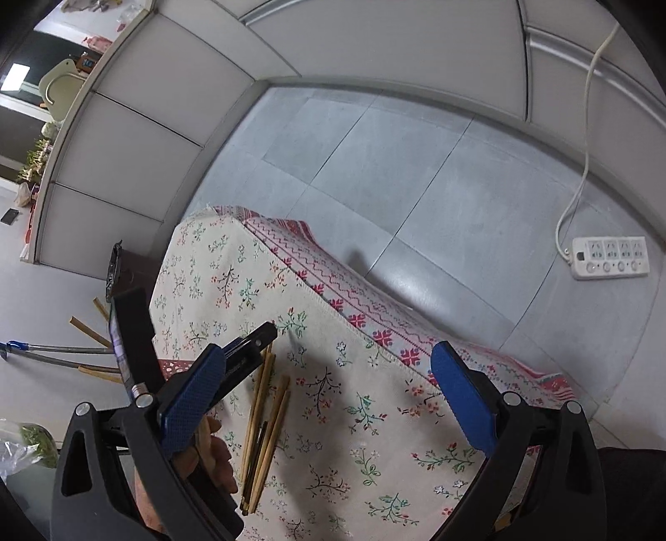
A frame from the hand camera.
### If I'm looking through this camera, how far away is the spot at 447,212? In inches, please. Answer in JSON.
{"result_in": 18.1}

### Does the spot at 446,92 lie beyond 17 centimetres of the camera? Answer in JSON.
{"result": true}

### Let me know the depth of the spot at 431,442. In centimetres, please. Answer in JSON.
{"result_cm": 16.5}

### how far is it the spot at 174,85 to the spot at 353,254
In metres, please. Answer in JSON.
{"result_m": 1.020}

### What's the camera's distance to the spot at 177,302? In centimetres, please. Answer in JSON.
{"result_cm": 41.5}

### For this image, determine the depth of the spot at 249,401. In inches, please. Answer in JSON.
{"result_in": 11.1}

